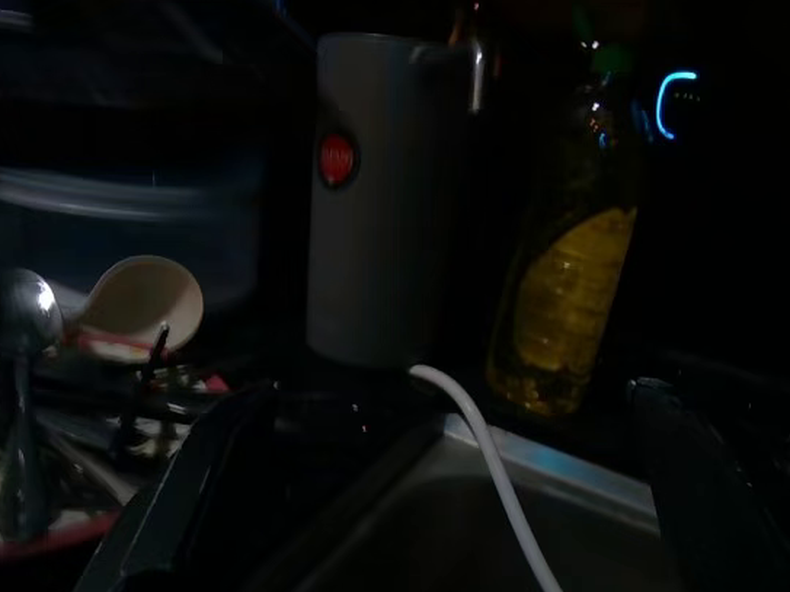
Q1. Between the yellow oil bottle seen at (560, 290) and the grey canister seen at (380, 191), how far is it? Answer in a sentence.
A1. That's roughly 15.5 cm.

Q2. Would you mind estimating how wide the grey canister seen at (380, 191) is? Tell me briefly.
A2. Just about 11.6 cm.

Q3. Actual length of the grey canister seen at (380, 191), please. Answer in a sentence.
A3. I'd put the grey canister seen at (380, 191) at 23.9 cm.

